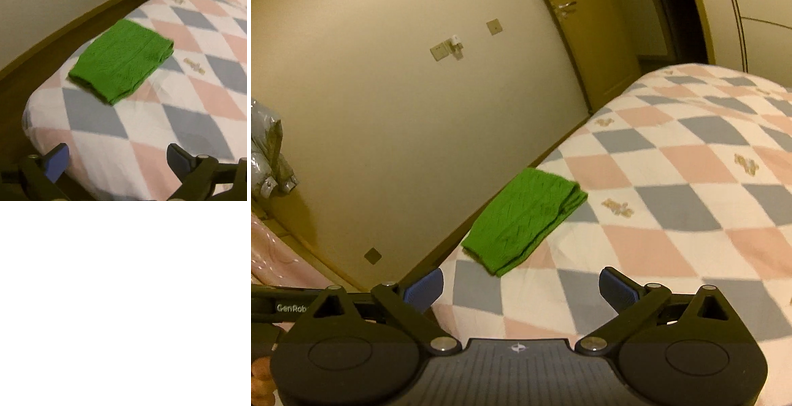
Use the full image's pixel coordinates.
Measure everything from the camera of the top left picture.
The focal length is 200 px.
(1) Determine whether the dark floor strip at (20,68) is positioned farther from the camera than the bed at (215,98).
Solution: yep
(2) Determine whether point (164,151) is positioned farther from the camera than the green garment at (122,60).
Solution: nope
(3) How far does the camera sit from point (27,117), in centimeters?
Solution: 53.6 centimeters
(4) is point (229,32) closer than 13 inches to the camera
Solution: nope
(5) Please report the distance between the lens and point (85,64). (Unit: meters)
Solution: 0.536 meters
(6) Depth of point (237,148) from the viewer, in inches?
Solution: 17.9 inches
